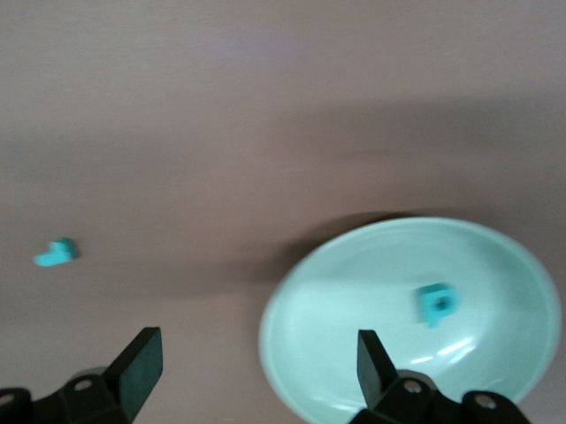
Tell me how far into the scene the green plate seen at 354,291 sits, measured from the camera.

Roughly 0.246m.

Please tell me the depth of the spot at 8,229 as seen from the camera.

Roughly 0.248m.

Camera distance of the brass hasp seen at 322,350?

Brass hasp not visible.

